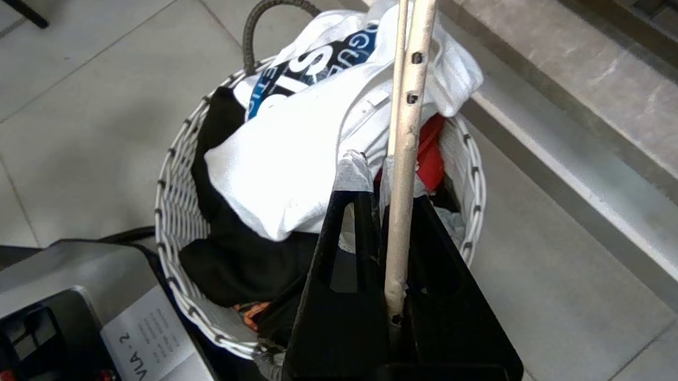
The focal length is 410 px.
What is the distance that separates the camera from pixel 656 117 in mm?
468

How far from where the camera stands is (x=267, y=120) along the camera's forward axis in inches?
14.97

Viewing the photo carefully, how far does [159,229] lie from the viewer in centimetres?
47.2

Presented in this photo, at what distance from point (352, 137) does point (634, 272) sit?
577 mm

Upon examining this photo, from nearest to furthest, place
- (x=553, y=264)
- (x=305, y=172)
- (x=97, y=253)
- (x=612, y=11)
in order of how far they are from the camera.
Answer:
(x=305, y=172) → (x=612, y=11) → (x=97, y=253) → (x=553, y=264)

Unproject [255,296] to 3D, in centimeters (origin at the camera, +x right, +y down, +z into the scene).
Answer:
(-9.1, 11.5, 45.9)

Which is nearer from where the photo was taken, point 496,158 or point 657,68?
point 657,68

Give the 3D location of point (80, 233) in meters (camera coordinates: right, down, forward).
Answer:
(-0.546, 0.090, 0.882)

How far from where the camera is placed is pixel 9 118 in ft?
3.361

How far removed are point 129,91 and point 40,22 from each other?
37.2cm

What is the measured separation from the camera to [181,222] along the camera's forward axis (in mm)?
505

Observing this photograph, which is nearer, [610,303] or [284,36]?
[610,303]

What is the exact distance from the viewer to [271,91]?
15.55 inches

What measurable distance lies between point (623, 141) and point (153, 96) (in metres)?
0.916

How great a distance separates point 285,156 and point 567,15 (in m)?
0.422

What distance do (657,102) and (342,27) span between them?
1.226 ft

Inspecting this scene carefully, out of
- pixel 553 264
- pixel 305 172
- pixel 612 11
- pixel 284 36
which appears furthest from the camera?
pixel 284 36

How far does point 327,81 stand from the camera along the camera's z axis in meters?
0.357

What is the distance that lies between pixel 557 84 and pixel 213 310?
0.485 metres

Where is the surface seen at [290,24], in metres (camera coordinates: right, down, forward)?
(-0.113, -0.384, 0.959)

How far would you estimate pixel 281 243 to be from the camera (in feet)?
1.500

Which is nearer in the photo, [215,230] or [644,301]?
[215,230]

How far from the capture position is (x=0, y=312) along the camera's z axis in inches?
22.55
